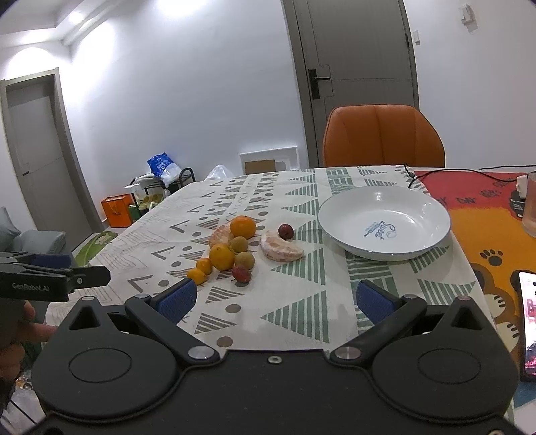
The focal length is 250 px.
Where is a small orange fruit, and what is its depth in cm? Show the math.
Position in the image: (243, 225)
Edge pixels: (230, 224), (256, 228)
Size in pixels = sqrt((256 - 230)^2 + (228 - 224)^2) = 26 px
Real size ≈ 4.4 cm
Depth = focal length * real size / size in pixels = 250 * 4.4 / 26 = 42.3 cm
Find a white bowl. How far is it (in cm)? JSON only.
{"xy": [382, 224], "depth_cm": 37.5}
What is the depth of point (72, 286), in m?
0.149
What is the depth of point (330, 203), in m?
0.404
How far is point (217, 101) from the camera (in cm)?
174.8
